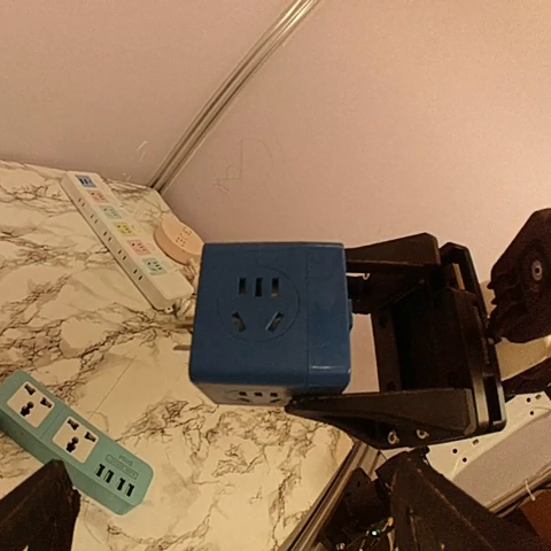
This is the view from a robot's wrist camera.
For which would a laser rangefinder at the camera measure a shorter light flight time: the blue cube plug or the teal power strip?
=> The blue cube plug
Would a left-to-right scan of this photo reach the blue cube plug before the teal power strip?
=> No
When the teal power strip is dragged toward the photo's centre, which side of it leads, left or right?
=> Right
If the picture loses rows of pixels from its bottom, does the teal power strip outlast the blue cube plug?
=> No
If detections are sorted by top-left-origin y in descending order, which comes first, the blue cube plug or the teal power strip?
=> The teal power strip
